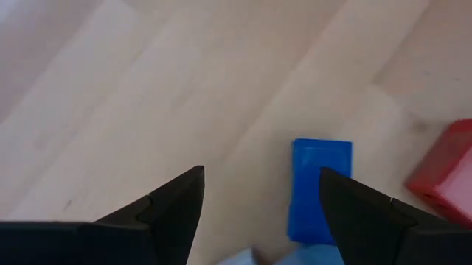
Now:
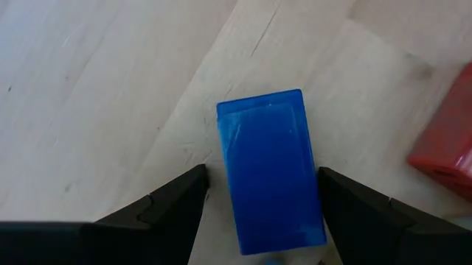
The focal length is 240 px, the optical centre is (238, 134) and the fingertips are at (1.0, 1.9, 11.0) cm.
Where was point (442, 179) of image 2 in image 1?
[428, 200]
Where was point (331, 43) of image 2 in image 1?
[358, 103]
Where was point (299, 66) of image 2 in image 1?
[334, 115]
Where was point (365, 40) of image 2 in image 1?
[382, 103]
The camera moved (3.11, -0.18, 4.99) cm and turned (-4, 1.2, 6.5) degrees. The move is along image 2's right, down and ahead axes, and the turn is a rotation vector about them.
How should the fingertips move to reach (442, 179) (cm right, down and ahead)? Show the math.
In image 1: (428, 200)
Lens distortion: small
Corrected for the turn = (428, 200) rotated by (4, -1.2, -6.5) degrees = (423, 161)
Shift in x = 423 - 442 = -19 px
Pixels from centre = 423 - 238 = 185 px
Depth = (focal length * move right - pixels from centre * move ahead) / shift = (240 * 3.11 - 185 * 4.99) / (-19) = (746.4 - 923.15) / (-19) = -176.75 / (-19) = 9.3 cm
Right of the camera ~ 8.1 cm
Down from the camera ~ 1.8 cm
From the fingertips = (right, down, depth) - fingertips = (8.1, 1.8, 9.3) - (1.0, 1.9, 11.0) = (7.1, -0.1, -1.7) cm
Between the fingers? no
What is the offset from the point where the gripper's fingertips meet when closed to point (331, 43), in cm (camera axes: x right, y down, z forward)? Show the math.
In image 1: (358, 103)
Lens distortion: small
Corrected for the turn = (358, 103) rotated by (4, -1.2, -6.5) degrees = (348, 73)
Shift in y = 73 - 43 = 30 px
Pixels from centre = 73 - 134 = -61 px
Depth = (focal length * move down - pixels from centre * move ahead) / shift = (240 * (-0.18) - (-61) * 4.99) / 30 = (-43.2 - (-304.39)) / 30 = 261.19 / 30 = 8.7 cm
Right of the camera = (x - centre x) * depth / focal length = (331 - 238) * 8.7 / 240 = 3.4 cm
Down from the camera = (y - centre y) * depth / focal length = (43 - 134) * 8.7 / 240 = -3.3 cm
From the fingertips = (right, down, depth) - fingertips = (3.4, -3.3, 8.7) - (1.0, 1.9, 11.0) = (2.4, -5.2, -2.3) cm
Between the fingers? no
